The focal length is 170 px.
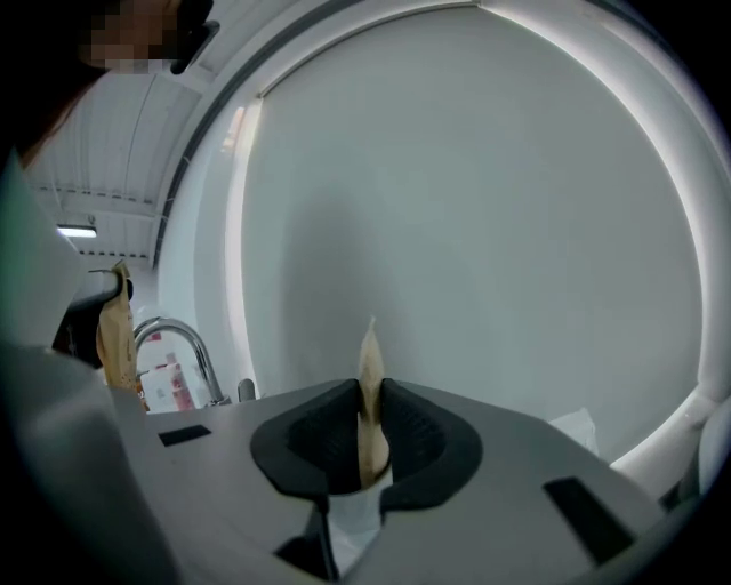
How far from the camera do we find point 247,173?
2.027 feet

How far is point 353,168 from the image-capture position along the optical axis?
1.248 ft

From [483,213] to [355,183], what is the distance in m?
0.290

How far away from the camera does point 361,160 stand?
0.372 meters

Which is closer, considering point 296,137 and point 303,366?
point 303,366

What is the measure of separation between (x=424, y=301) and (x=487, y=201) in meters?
0.226

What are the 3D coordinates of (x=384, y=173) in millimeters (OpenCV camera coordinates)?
(39, -272, 347)

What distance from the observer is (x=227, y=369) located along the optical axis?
0.452 meters

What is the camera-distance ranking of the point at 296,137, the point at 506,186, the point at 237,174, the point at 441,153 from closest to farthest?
the point at 506,186
the point at 441,153
the point at 296,137
the point at 237,174

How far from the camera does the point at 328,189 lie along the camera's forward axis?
40.9 cm

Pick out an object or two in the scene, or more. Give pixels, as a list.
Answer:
- toothbrush [371, 393]

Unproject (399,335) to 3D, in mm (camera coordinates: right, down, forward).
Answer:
(62, 83, 327)

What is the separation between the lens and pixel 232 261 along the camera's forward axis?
1.784ft

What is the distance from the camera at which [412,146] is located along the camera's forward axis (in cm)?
32.0

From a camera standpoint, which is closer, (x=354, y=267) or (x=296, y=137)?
(x=354, y=267)

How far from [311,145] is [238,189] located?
1.349ft

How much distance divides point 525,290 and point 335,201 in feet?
1.474

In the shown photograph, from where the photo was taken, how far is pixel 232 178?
0.570 metres
